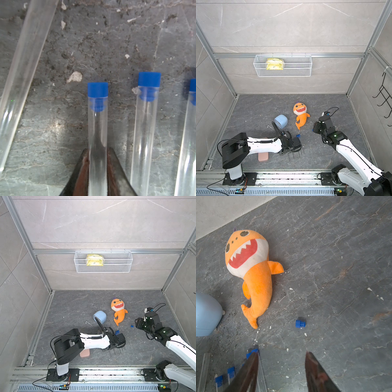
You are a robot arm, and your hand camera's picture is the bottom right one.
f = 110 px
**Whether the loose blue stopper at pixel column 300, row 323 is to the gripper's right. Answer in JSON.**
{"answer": true}

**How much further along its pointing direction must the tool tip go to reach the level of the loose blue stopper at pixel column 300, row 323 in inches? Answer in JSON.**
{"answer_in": 4.7}

